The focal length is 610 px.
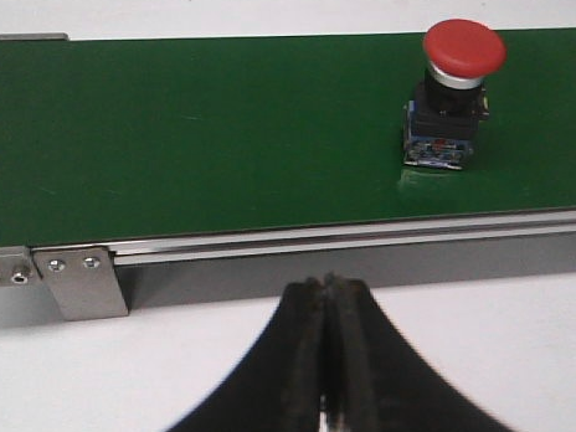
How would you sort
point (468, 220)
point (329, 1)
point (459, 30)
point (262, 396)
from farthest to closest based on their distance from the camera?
point (329, 1), point (468, 220), point (459, 30), point (262, 396)

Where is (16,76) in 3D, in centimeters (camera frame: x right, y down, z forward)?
(-15.6, -8.1, 35.9)

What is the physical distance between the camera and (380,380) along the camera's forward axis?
0.078 meters

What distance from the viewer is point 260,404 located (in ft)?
0.246

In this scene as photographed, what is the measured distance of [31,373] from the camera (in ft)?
1.078

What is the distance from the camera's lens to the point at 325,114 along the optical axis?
0.350 metres

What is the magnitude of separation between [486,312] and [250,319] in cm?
13.8

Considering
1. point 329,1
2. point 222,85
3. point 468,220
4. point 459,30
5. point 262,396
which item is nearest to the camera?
point 262,396

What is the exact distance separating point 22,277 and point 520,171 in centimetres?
25.9

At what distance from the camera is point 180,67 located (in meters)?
0.369

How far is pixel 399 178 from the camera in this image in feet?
1.058

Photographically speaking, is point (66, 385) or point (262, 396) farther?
point (66, 385)

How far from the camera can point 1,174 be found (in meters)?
0.317

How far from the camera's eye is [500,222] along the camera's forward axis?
0.316 metres

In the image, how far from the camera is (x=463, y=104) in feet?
0.963

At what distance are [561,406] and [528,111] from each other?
0.167 metres

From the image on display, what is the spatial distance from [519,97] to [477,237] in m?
0.100

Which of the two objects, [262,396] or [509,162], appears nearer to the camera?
[262,396]

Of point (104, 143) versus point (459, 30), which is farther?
point (104, 143)

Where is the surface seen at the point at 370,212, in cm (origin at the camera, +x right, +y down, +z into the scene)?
(4.2, -0.2, 30.9)

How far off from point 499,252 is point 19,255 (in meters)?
0.272

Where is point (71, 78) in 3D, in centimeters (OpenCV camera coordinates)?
(-12.6, -8.0, 36.0)

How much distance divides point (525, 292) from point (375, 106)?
14.4 cm
